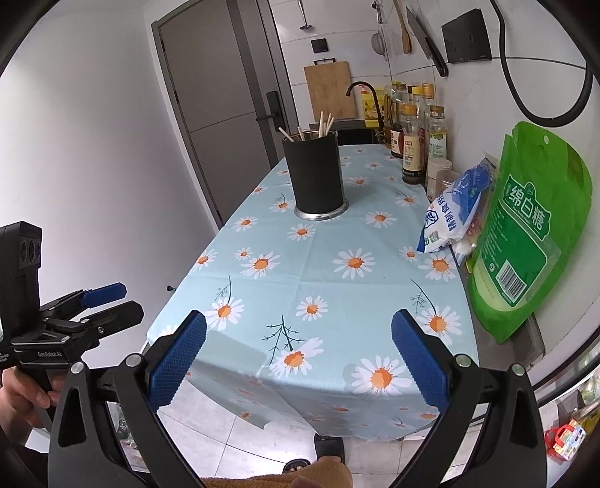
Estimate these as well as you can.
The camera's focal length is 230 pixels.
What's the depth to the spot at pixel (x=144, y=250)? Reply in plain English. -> The camera depth at the spot at pixel (x=144, y=250) is 52.6 inches.
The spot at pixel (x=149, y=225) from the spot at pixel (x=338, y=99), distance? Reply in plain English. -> In the real scene, the spot at pixel (x=149, y=225) and the spot at pixel (x=338, y=99) are separated by 57.9 inches, point to point.
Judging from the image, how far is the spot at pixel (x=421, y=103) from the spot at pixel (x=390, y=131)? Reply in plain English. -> Going straight from the spot at pixel (x=421, y=103) to the spot at pixel (x=390, y=131) covers 10.9 inches.
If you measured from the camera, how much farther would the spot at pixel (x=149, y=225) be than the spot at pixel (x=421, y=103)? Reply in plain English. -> The distance from the camera to the spot at pixel (x=149, y=225) exceeds that to the spot at pixel (x=421, y=103) by 36.3 inches.
